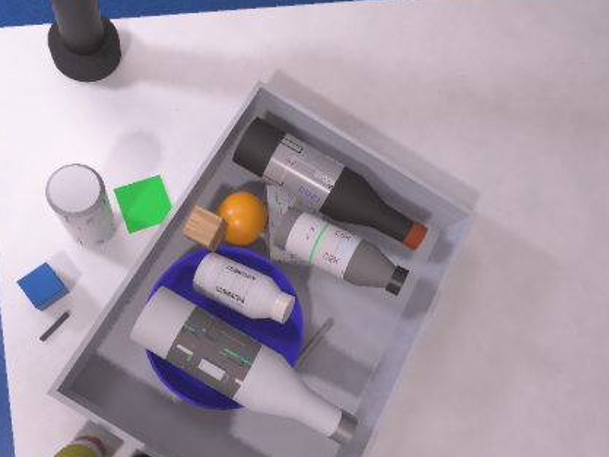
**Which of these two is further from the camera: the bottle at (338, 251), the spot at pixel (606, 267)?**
spot at pixel (606, 267)

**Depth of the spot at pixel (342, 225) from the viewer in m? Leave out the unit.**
0.686

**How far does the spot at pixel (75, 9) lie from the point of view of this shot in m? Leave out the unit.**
0.544

